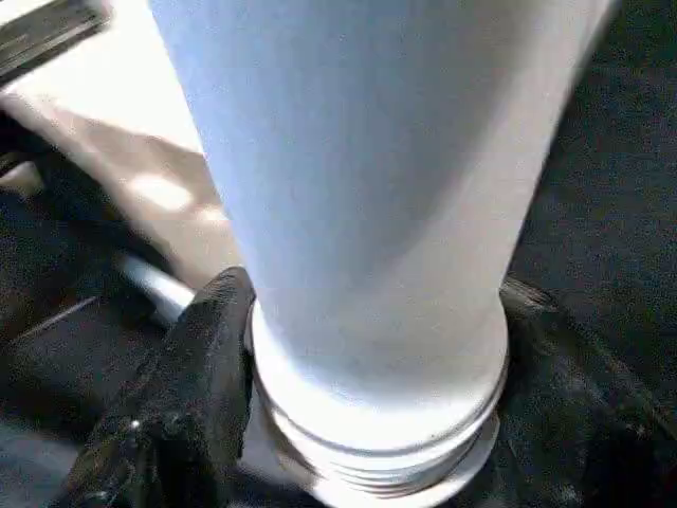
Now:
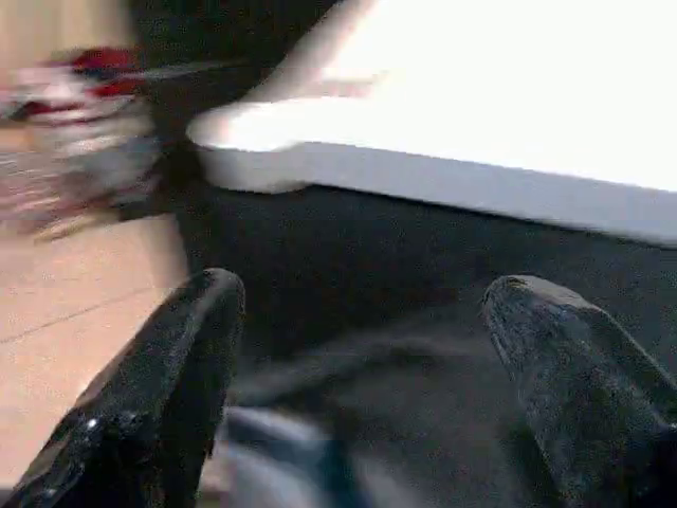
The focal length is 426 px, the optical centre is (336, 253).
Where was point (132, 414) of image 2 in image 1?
on the gripper
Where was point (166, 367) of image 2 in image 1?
on the gripper
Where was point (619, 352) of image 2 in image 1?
on the gripper
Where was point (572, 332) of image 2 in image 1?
on the gripper
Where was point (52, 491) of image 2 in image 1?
on the gripper
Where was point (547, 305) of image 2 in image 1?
on the gripper
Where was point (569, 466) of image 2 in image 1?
on the gripper
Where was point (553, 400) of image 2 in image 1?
on the gripper
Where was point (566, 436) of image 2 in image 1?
on the gripper
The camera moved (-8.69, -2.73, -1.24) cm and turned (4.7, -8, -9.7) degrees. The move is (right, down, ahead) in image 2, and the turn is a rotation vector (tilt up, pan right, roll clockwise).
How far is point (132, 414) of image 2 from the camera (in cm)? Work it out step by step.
Match in image 1: it moves with the camera, so can't triangulate
Estimated depth ≈ 5.6 cm
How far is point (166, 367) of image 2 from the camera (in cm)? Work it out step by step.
Match in image 1: it moves with the camera, so can't triangulate
Estimated depth ≈ 6.4 cm
